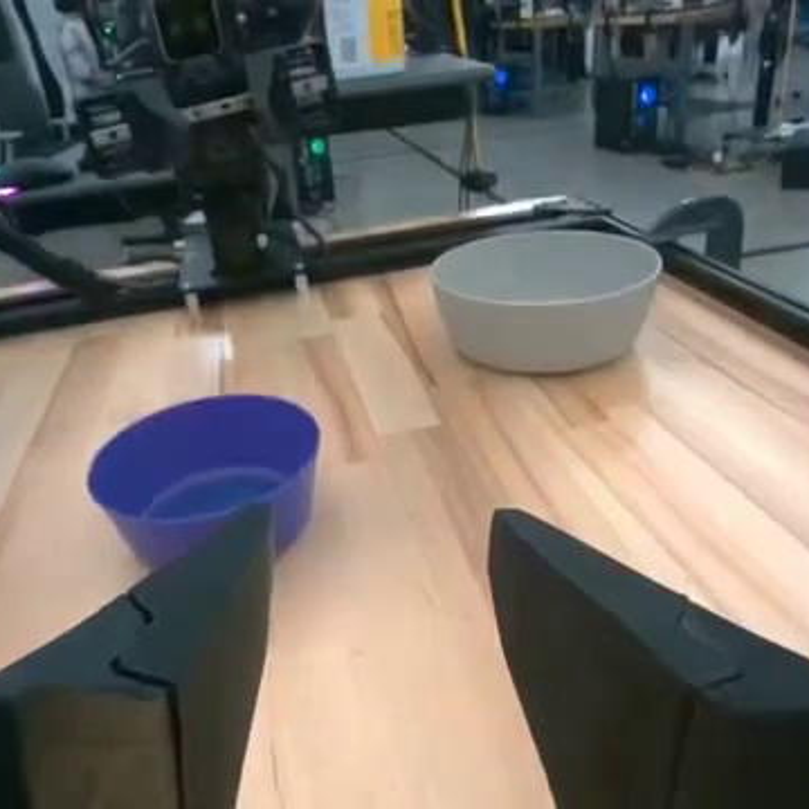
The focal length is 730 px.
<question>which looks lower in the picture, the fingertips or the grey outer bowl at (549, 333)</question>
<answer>The fingertips.</answer>
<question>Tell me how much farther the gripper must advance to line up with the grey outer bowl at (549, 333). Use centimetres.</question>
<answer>35 cm.</answer>
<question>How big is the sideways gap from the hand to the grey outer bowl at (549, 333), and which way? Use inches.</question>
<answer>5 in to the right.</answer>
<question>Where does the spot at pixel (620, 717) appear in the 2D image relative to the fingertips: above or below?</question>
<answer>Below.</answer>
